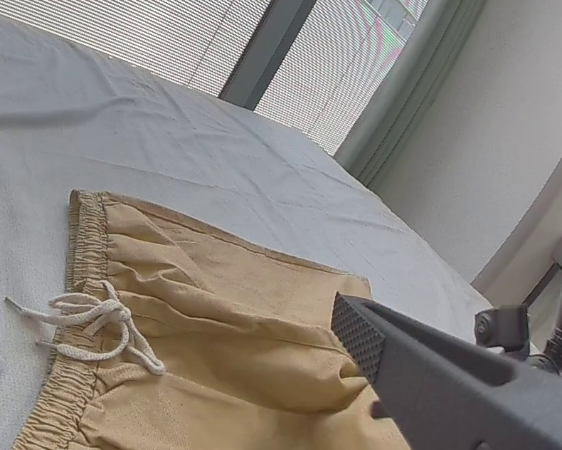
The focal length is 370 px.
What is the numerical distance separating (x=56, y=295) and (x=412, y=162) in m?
2.135

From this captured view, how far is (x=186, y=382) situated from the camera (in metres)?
0.284

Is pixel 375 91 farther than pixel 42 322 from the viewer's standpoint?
Yes

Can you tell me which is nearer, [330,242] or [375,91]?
[330,242]

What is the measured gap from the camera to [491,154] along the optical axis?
6.259ft

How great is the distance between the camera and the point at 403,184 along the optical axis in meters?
2.174

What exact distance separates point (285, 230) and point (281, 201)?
0.387ft

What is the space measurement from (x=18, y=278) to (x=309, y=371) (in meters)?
0.244

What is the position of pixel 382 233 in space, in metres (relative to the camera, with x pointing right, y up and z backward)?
(0.273, -0.029, -1.047)

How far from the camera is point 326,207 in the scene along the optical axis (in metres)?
0.936

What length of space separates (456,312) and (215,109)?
2.861 feet

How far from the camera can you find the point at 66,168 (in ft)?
1.297

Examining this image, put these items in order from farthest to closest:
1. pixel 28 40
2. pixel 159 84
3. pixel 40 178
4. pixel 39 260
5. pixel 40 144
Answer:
pixel 159 84 → pixel 28 40 → pixel 40 144 → pixel 40 178 → pixel 39 260

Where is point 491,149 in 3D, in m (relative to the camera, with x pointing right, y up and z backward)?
(1.118, 0.329, -1.907)

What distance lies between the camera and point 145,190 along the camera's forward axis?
479 millimetres

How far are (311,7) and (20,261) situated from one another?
142.5cm

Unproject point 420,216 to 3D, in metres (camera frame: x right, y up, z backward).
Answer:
(0.765, 0.026, -2.111)

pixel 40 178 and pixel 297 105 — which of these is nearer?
pixel 40 178

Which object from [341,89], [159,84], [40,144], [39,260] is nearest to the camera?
[39,260]

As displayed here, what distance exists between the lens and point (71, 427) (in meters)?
0.197

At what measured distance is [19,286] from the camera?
9.81 inches

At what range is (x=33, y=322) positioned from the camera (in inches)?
9.40

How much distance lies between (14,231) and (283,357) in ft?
0.841
